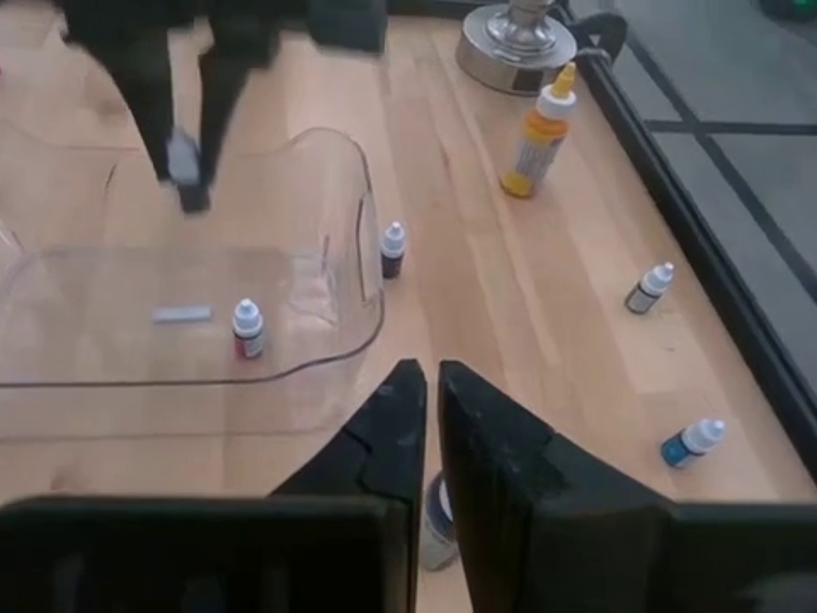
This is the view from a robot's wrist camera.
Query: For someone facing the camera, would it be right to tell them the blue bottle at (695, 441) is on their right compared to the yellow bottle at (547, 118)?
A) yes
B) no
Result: B)
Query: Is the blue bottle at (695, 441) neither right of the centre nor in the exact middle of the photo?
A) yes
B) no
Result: B)
